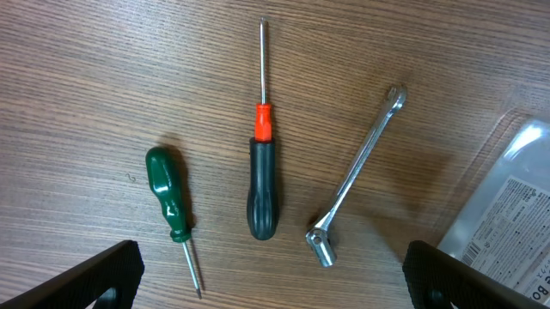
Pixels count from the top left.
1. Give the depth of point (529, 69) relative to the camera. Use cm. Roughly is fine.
18 cm.
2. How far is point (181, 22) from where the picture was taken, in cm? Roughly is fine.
17 cm.
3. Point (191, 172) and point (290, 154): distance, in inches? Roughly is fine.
3 in.
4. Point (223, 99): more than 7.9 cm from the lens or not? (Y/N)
Y.
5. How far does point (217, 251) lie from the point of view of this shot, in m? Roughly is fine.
0.23 m.
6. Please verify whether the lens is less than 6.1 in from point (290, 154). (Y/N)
N.
